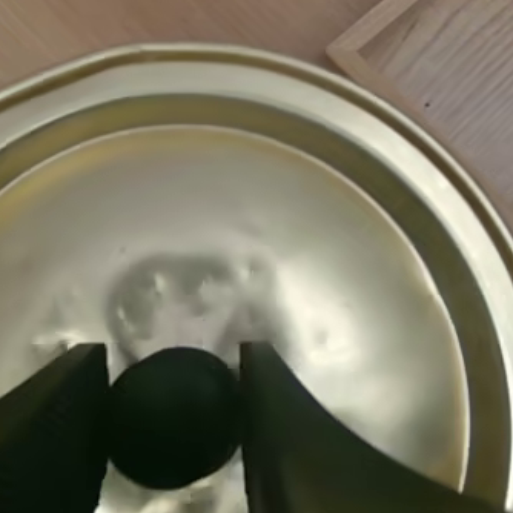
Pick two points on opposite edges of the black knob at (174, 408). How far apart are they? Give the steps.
Actual span ≈ 2.7 cm
Edges: (174, 347), (174, 490)
Span in the image = 490 − 347 = 143 px
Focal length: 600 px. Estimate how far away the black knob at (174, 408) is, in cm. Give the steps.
Distance from the camera = focal length × actual span / span in the image = 600 × 2.7 / 143 = 11.3 cm
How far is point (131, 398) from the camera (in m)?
0.111
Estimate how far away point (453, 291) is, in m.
0.141
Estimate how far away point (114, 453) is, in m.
0.114
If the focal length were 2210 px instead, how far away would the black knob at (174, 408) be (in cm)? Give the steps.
Distance from the camera = focal length × actual span / span in the image = 2210 × 2.7 / 143 = 41.7 cm
